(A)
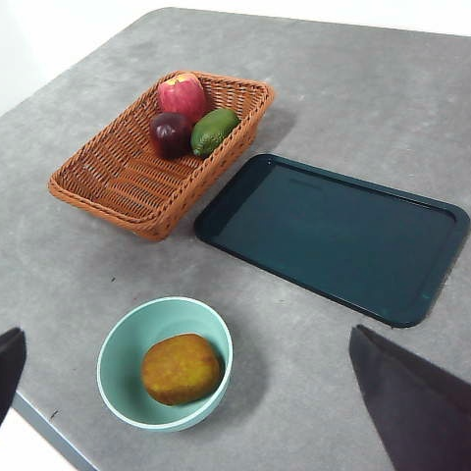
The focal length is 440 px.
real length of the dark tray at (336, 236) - 26.9 centimeters.
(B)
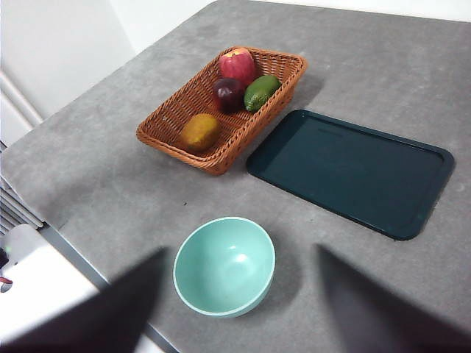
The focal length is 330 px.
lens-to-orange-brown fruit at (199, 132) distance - 53.3 centimeters.
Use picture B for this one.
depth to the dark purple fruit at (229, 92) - 57.8 centimeters.
